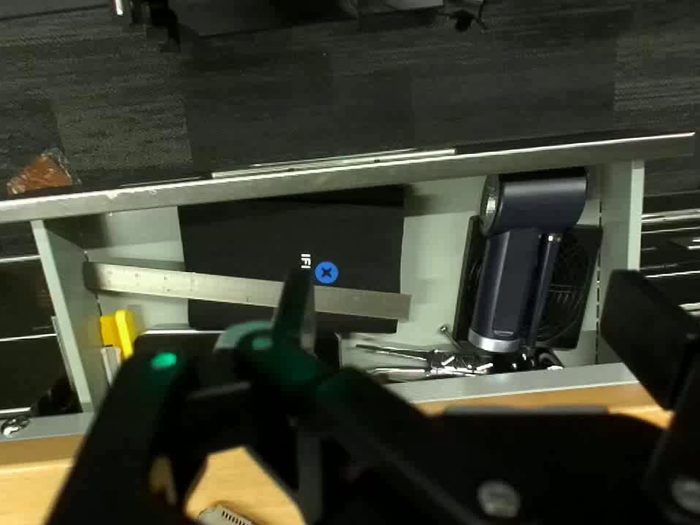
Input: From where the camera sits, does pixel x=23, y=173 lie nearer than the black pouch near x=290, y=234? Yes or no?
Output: No.
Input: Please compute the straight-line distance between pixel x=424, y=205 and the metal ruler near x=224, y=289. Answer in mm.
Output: My estimate is 203 mm.
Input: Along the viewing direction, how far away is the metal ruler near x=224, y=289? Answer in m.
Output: The metal ruler near x=224, y=289 sits about 0.497 m away.
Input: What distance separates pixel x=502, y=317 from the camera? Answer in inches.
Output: 19.0 in or so.
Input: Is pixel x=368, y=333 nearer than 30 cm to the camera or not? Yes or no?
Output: No.
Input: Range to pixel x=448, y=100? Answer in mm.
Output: Close to 1331 mm.
